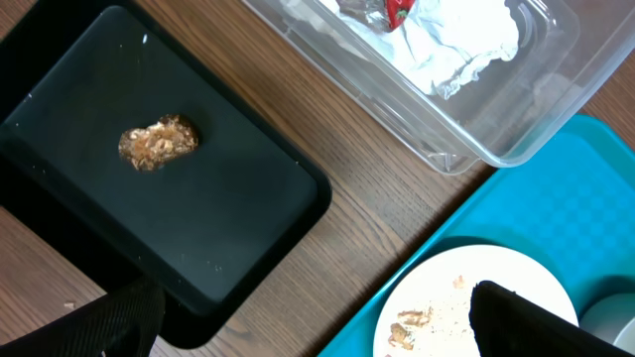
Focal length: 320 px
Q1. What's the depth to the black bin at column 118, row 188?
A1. 29.2 cm or so.

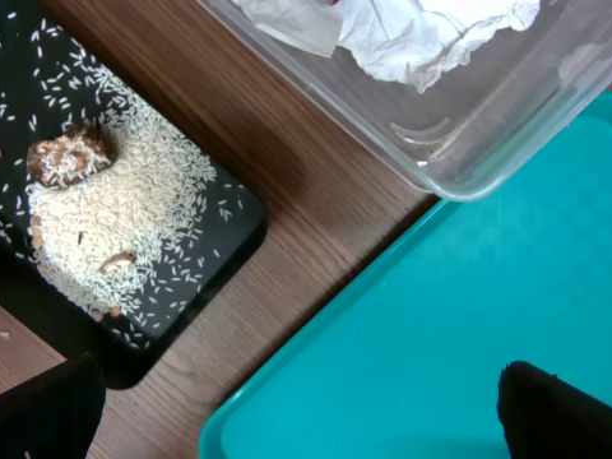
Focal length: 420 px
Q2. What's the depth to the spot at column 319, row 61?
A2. 28.0 cm or so.

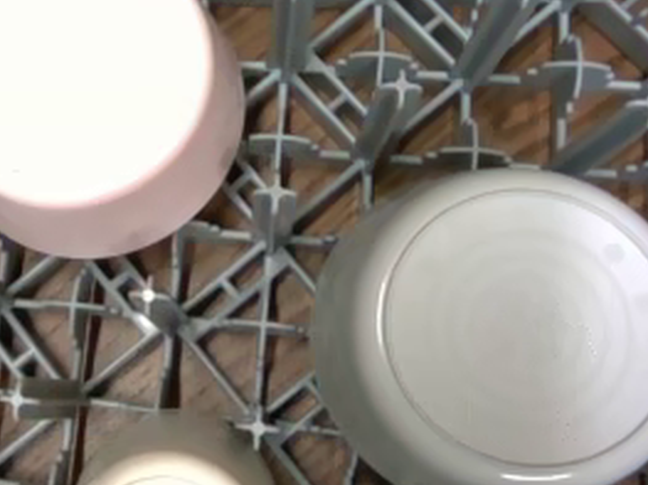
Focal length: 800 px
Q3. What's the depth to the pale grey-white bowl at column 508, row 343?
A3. 24.9 cm or so.

